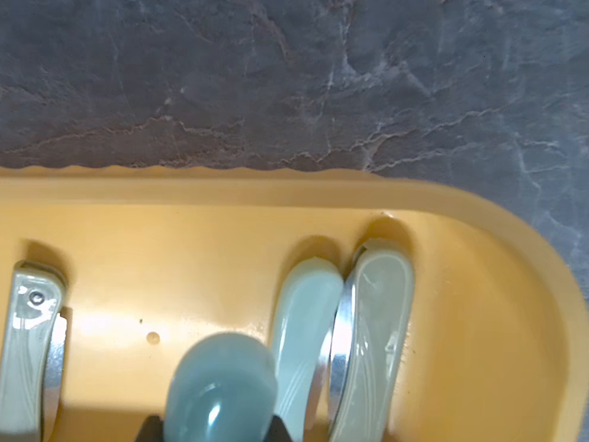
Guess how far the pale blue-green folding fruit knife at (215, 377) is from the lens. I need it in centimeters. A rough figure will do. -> 8 centimeters
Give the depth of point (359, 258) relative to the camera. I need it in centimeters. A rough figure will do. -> 16 centimeters
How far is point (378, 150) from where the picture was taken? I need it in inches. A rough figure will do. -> 6 inches
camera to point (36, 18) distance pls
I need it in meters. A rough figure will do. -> 0.13 meters
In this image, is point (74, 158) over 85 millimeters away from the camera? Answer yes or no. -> yes
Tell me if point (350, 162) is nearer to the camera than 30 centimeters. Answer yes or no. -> yes
